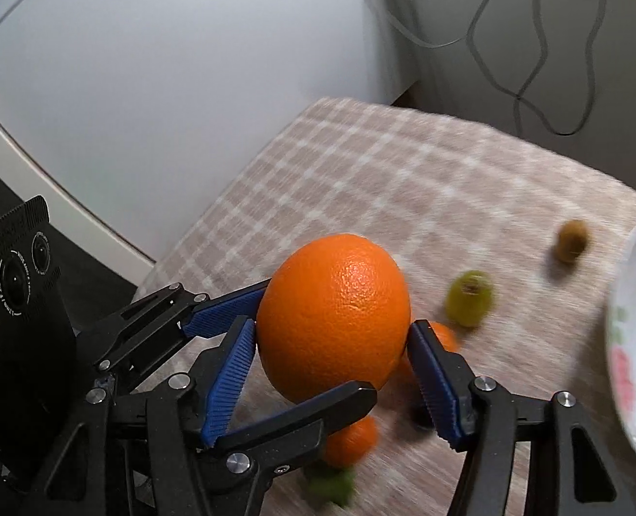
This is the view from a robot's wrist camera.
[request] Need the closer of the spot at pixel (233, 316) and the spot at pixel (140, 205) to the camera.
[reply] The spot at pixel (233, 316)
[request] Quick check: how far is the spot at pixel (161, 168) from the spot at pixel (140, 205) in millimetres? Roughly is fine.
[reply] Roughly 54 mm
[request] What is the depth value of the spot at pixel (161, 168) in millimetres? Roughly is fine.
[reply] Roughly 329 mm
